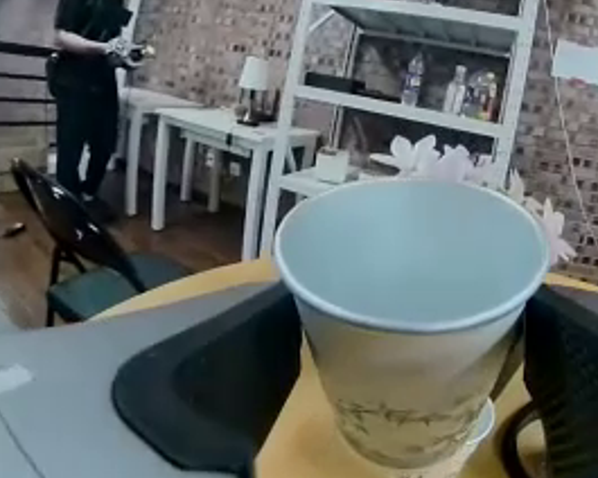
How much distance lies between point column 441, row 98 and point column 204, row 80, point to point? (in feet)
Answer:
5.8 feet.
How much distance lies between point column 317, row 75 and point column 301, row 240, point to point? (in feet)
Answer:
4.8 feet.
How much distance lies between point column 224, row 255 and point column 220, row 361, point to point? (in feet)
Answer:
6.7 feet.
Depth of point column 220, row 361 from the viewer? (in feet)
Answer:
0.3 feet.
How far away does point column 301, row 240 sit from the point where this was shot? (in feet)
Answer:
0.3 feet.
